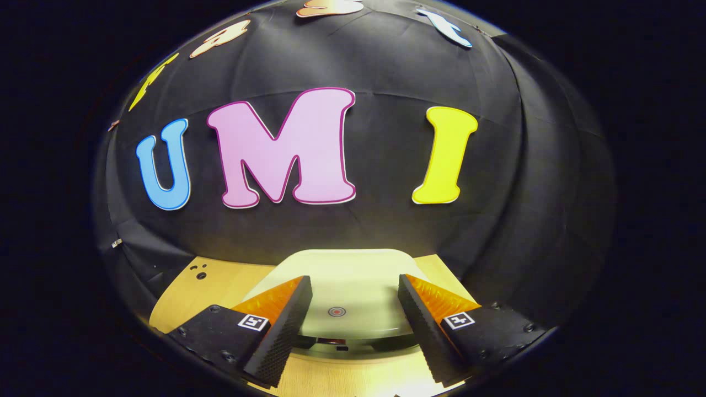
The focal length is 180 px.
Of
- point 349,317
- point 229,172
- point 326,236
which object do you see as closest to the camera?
point 349,317

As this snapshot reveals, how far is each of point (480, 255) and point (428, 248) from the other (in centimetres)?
30.3

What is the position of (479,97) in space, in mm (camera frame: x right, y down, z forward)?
(337, -323, 295)

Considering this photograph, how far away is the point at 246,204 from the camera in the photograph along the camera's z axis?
1.321 feet

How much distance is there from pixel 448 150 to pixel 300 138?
1.142ft

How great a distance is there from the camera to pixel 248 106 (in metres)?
0.278

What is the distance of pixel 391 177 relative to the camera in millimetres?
407

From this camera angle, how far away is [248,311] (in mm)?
72

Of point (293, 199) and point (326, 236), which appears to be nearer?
point (293, 199)

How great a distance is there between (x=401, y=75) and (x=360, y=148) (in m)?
0.221

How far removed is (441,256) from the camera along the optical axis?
60.9 cm

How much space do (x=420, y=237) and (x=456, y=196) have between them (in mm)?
188

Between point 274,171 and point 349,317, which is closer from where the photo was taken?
point 349,317

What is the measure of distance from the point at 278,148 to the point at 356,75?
9.60 inches

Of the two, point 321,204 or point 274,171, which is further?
point 321,204

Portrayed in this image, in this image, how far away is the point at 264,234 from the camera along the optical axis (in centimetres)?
47.3

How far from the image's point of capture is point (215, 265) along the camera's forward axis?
0.583 m

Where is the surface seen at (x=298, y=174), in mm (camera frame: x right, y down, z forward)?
(-121, -75, 376)

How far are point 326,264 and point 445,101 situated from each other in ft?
1.497

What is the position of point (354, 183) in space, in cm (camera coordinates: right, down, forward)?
(0.3, -5.4, 40.4)

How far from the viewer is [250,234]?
1.538 feet

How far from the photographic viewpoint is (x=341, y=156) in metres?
0.364

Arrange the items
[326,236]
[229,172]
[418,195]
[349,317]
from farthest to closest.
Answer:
[326,236] → [418,195] → [229,172] → [349,317]
